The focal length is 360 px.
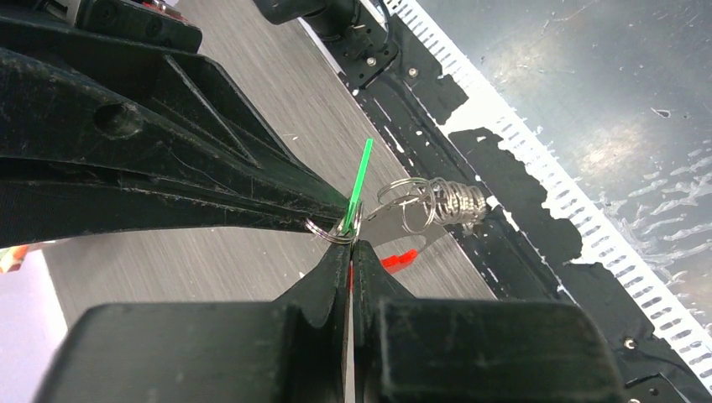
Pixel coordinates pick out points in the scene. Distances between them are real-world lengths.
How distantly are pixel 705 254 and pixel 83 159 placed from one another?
0.43 meters

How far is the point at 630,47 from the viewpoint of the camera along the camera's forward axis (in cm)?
33.9

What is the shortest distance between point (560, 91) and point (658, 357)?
0.854 ft

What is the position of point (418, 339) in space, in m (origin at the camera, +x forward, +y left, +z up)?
(0.032, -0.006, -0.012)

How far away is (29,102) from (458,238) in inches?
14.86

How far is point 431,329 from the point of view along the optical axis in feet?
0.11

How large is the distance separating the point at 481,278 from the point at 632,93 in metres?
0.23

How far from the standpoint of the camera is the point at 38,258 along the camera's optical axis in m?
0.74

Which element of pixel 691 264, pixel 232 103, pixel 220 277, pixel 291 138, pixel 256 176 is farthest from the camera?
pixel 220 277

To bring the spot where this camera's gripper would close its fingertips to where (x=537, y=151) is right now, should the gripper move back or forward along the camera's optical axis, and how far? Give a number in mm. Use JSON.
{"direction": "forward", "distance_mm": 219}

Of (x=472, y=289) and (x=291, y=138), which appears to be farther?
(x=291, y=138)

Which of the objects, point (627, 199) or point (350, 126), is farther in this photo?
point (350, 126)

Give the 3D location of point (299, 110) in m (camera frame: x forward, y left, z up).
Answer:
(0.495, 0.077, 0.127)

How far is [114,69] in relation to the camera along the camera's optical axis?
10.0 cm

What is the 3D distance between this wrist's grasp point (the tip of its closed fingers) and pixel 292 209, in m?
0.04

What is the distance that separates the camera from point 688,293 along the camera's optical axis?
1.026ft

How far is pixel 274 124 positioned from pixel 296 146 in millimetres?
52

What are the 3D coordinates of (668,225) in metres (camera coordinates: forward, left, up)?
(0.320, -0.280, -0.019)

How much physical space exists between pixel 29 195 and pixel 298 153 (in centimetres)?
41.8

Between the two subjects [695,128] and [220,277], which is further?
[220,277]

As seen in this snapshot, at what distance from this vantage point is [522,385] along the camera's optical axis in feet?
0.10

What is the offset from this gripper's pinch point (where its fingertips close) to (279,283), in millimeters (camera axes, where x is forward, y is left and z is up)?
(345, 102, -91)

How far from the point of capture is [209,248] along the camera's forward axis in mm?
550

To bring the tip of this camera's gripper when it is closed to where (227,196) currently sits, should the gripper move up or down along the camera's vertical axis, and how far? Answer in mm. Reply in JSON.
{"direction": "up", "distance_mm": 20}

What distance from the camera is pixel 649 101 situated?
331 millimetres

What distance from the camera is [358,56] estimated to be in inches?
17.74

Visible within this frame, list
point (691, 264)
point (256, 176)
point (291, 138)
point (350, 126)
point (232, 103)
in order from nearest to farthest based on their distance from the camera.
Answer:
point (256, 176) → point (232, 103) → point (691, 264) → point (350, 126) → point (291, 138)
